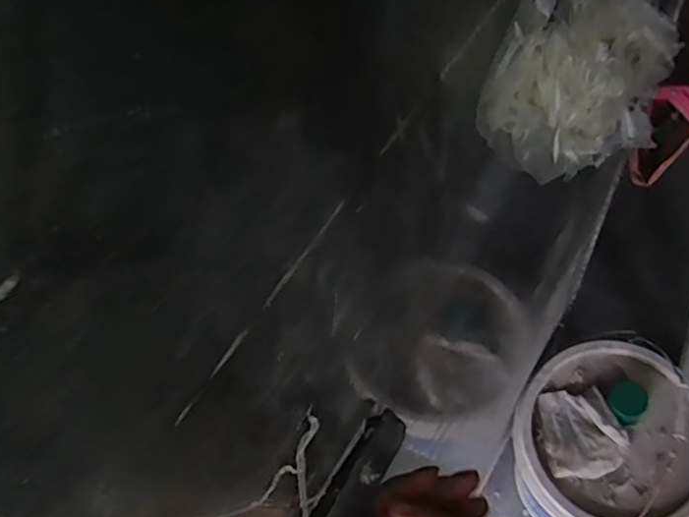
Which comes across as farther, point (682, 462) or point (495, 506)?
point (495, 506)

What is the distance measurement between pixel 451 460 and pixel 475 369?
18.8 cm

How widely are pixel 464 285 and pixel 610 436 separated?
396 millimetres

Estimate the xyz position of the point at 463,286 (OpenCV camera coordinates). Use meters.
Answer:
(0.251, 0.058, 1.211)

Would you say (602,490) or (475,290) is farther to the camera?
(475,290)

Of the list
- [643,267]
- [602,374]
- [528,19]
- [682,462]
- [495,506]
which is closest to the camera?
[528,19]

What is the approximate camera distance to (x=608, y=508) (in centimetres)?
101.0

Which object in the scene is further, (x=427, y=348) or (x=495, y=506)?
(x=495, y=506)

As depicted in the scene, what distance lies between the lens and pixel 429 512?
285mm

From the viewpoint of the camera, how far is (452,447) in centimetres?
118.4

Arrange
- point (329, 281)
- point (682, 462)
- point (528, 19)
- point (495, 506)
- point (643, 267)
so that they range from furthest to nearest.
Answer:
point (643, 267) → point (495, 506) → point (682, 462) → point (528, 19) → point (329, 281)

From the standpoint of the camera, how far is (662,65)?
0.18 metres

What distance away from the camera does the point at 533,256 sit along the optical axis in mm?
1224

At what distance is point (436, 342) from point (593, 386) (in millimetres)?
312

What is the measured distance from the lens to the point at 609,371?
1.12 meters

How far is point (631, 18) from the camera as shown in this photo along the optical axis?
18.2 centimetres

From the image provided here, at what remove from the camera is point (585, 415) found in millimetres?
1083

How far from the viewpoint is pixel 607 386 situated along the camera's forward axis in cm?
111.4

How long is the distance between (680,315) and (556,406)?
0.69 metres

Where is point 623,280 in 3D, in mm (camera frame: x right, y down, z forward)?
(820, 66, 1664)

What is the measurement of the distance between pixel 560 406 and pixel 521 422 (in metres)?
0.08

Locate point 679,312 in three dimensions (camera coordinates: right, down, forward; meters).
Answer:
(0.923, 0.148, 1.545)

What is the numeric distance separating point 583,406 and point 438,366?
28.5cm
